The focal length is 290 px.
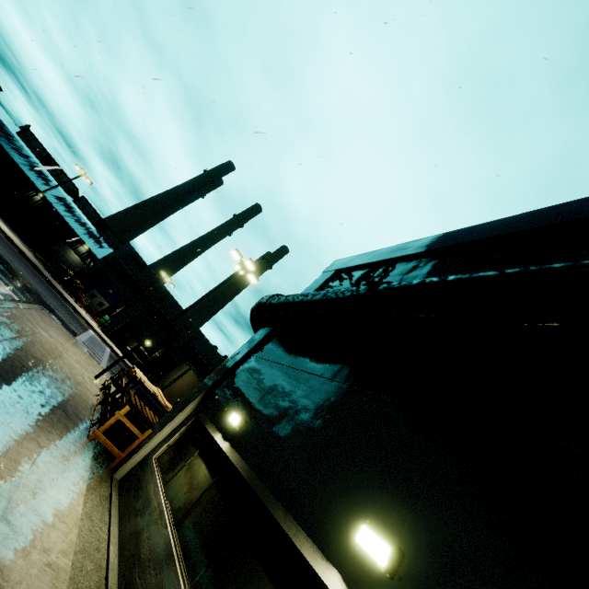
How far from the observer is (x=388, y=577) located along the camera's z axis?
2979 mm

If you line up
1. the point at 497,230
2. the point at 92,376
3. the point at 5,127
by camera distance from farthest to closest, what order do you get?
the point at 5,127
the point at 92,376
the point at 497,230

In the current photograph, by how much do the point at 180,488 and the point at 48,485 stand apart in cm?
240

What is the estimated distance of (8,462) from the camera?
15.8 ft

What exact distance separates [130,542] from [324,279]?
9.63 m

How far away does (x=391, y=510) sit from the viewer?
11.6 feet

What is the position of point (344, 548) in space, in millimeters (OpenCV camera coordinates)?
(591, 2997, 3469)

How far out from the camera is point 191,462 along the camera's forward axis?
7.05 meters

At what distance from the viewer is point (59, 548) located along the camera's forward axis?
4355 mm

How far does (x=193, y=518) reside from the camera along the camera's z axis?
5.45m

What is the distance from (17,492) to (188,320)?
45086mm

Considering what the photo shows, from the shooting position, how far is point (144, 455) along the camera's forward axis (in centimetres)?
845

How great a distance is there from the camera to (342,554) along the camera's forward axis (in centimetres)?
343

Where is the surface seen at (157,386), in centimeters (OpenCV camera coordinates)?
(-987, 661, 2127)

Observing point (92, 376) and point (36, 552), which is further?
point (92, 376)

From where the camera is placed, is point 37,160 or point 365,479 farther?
point 37,160

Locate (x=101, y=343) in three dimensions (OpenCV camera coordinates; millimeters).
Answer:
(-19058, 4867, 29109)

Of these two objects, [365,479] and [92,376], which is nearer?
[365,479]

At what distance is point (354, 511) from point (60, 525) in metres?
4.74

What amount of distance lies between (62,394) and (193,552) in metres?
7.08

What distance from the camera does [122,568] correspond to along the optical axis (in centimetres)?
523

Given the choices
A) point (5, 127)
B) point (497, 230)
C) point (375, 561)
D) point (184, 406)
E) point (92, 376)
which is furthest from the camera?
point (5, 127)

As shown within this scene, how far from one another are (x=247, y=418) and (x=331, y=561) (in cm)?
396
